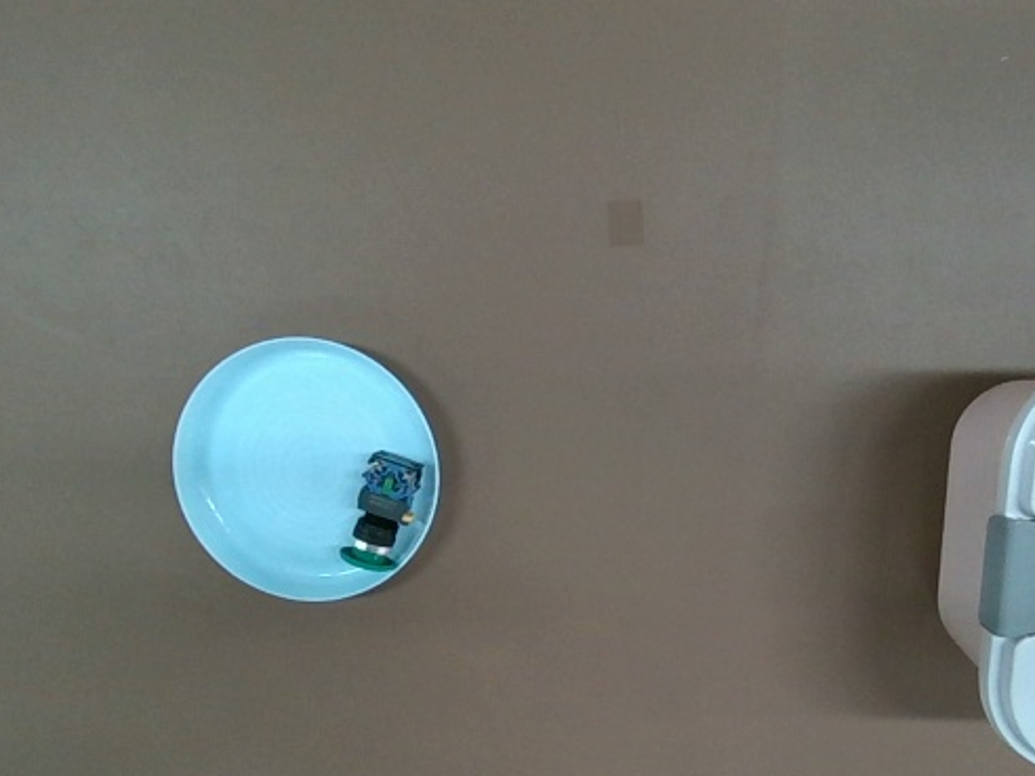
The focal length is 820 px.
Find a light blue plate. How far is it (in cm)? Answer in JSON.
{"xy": [285, 421], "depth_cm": 57.1}
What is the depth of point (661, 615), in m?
0.60
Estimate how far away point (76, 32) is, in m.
0.53
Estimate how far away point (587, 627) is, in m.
0.60
